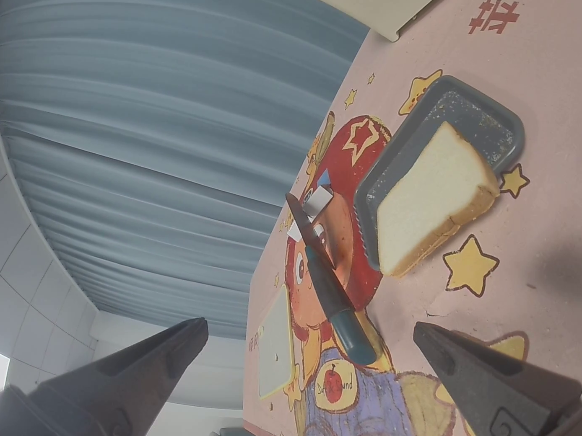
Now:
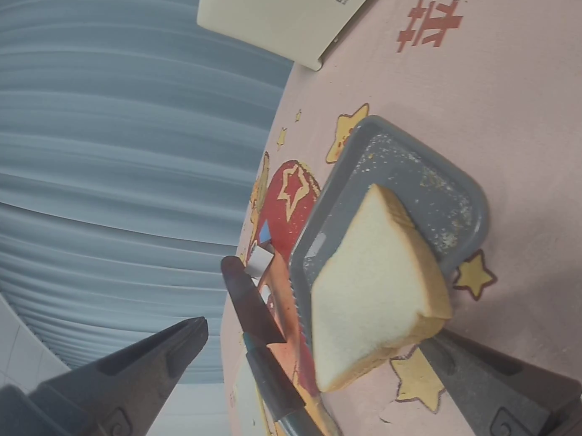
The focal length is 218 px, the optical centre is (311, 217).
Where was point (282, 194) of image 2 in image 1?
[348, 144]
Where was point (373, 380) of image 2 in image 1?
[424, 278]
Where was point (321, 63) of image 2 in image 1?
[399, 36]
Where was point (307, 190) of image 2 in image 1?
[376, 137]
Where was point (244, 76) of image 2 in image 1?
[310, 43]
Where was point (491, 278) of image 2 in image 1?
[526, 181]
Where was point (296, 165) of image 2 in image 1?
[366, 119]
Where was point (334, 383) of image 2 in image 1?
[399, 266]
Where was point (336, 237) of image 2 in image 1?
[405, 168]
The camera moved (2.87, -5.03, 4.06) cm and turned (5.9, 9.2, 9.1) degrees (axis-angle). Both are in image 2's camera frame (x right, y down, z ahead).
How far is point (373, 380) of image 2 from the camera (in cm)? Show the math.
Match in image 1: (424, 278)
Lens distortion: too large to triangulate
Depth by eye ≈ 11.0 cm
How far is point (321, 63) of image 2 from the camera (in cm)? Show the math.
Match in image 1: (399, 36)
Lens distortion: too large to triangulate
Depth by eye ≈ 23.6 cm
